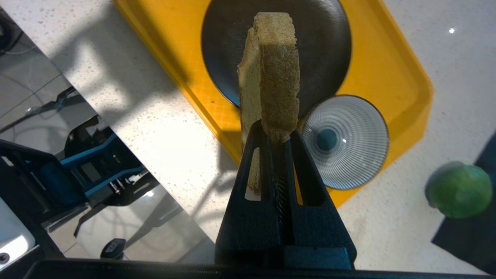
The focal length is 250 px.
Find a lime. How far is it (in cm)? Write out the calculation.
Location: (459, 189)
Edges: (443, 214), (476, 166)
Apparent span = sqrt((476 - 443)^2 + (214 - 166)^2) = 58 px
Physical span ≈ 8.1 cm
Distance = focal length * physical span / apparent span = 250 * 8.1 / 58 = 34.9 cm
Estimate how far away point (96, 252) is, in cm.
93.7
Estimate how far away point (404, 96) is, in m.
0.364
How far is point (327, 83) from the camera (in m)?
0.333
